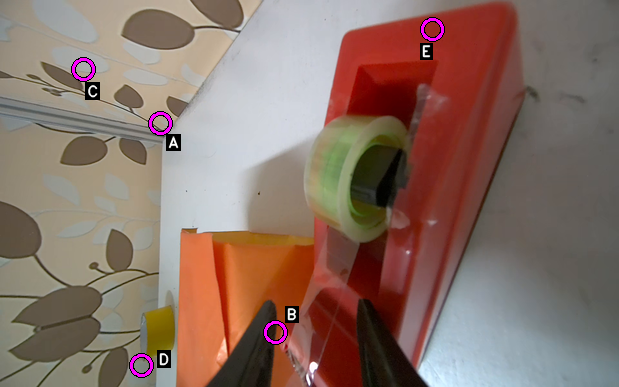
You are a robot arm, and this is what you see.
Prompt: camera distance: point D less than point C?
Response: No

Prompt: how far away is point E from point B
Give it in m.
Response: 0.113 m

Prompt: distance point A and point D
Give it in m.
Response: 0.655 m

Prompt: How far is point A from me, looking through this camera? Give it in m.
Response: 0.650 m

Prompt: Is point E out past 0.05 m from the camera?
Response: Yes

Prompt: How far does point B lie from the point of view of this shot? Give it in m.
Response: 0.083 m

